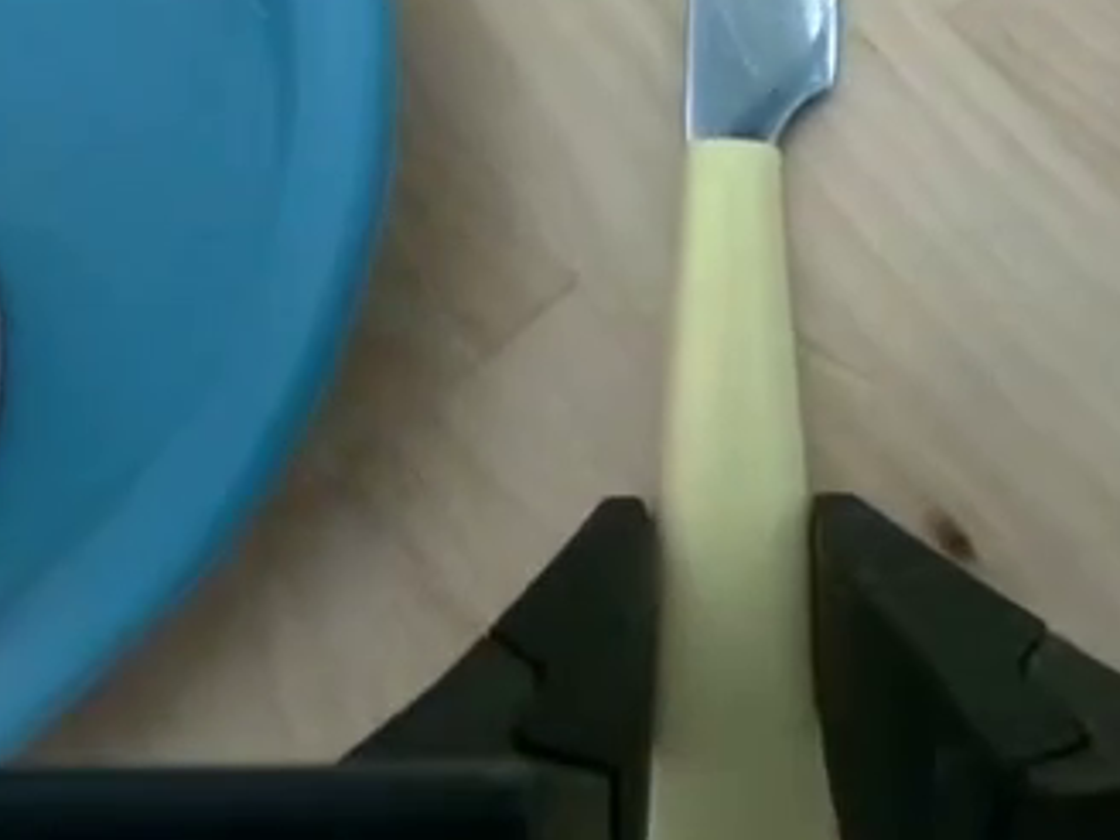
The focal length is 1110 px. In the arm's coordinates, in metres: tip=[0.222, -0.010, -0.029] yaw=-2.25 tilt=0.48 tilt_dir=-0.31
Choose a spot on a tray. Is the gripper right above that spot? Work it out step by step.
Tray: at (254, 8)
Spot straight below the gripper: (718, 541)
Gap right in the image ≈ -0.051 m
Gap up in the image ≈ 0.059 m
Image right, in the arm's axes = (cos(yaw), sin(yaw)) = (cos(-2.25), sin(-2.25)) = (-0.628, -0.778)
Image up, in the arm's axes = (-sin(yaw), cos(yaw)) = (0.778, -0.628)
Move = gap right × image right + gap up × image up = -0.051 × (-0.628, -0.778) + 0.059 × (0.778, -0.628) = (0.078, 0.003) m
New position = tip + move = (0.222, -0.010) + (0.078, 0.003) = (0.300, -0.007) m
Length of the move = √(0.078² + 0.003²) = 0.078 m
Lined up (within 0.02 m)? 0.078 ≥ 0.02, so no
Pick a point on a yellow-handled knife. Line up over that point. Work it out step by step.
Yellow-handled knife: at (735, 244)
Spot straight below the gripper: (718, 541)
Gap right in the image ≈ 0.003 m
Gap up in the image ≈ 0.028 m
Image right, in the arm's axes = (cos(yaw), sin(yaw)) = (cos(-2.25), sin(-2.25)) = (-0.628, -0.778)
Image up, in the arm's axes = (-sin(yaw), cos(yaw)) = (0.778, -0.628)
Move = gap right × image right + gap up × image up = 0.003 × (-0.628, -0.778) + 0.028 × (0.778, -0.628) = (0.020, -0.020) m
New position = tip + move = (0.222, -0.010) + (0.020, -0.020) = (0.242, -0.030) m
Length of the move = √(0.020² + (-0.020)²) = 0.028 m
Lined up already (within 0.02 m)? 0.028 ≥ 0.02, so no
